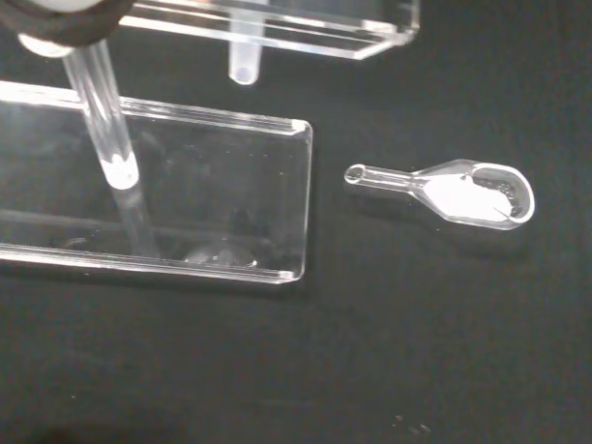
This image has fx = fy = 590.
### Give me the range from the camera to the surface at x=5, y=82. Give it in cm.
approximately 32.5 centimetres

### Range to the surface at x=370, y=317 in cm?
approximately 30.8 centimetres

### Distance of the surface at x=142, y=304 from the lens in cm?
approximately 29.4 centimetres

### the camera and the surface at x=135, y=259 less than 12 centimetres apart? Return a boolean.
false

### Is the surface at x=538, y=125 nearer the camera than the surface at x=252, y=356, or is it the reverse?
the surface at x=252, y=356

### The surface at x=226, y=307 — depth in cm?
approximately 29.9 centimetres

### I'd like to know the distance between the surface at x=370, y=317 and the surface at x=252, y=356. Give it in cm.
approximately 6.4 centimetres

